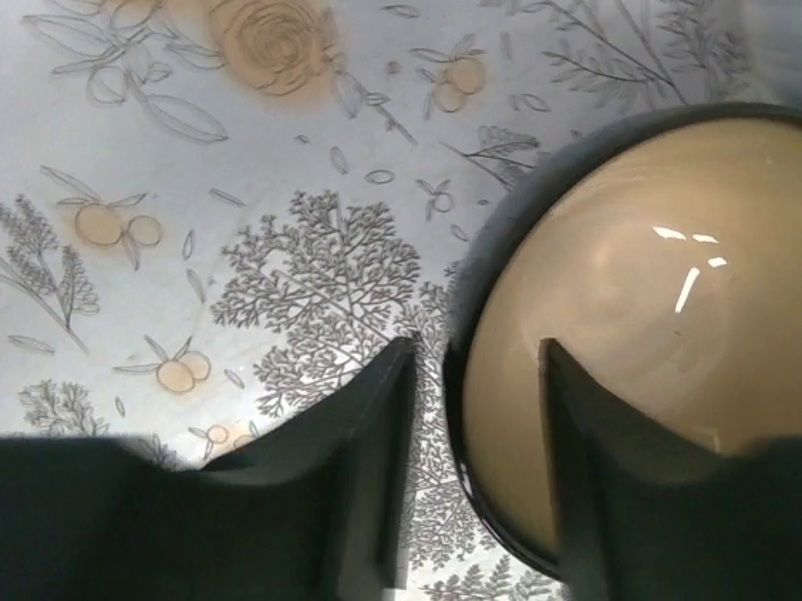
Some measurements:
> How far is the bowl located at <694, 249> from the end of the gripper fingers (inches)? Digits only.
3.0
